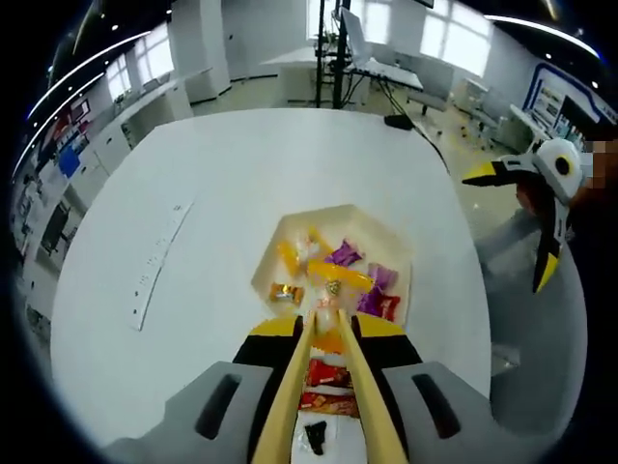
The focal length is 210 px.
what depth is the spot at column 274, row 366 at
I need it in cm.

~6.1 centimeters

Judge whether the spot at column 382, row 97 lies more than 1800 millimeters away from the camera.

yes

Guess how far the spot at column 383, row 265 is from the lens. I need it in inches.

~11.4 inches

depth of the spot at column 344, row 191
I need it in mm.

~380 millimeters

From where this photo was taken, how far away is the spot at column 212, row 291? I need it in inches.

~10.3 inches

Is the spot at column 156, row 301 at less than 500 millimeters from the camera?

yes

